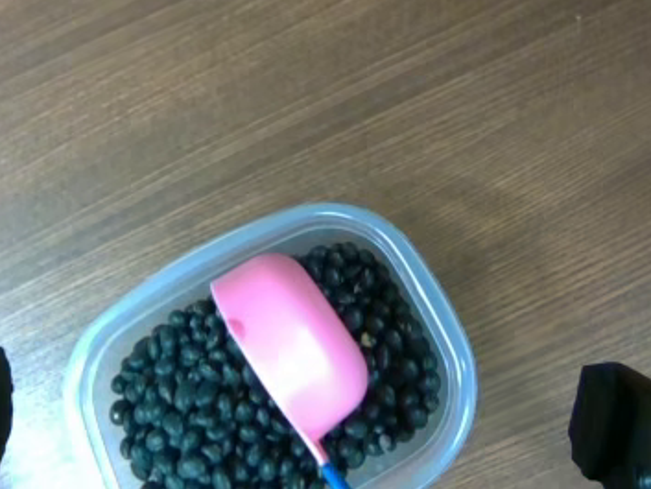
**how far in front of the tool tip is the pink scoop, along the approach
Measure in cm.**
9.8 centimetres

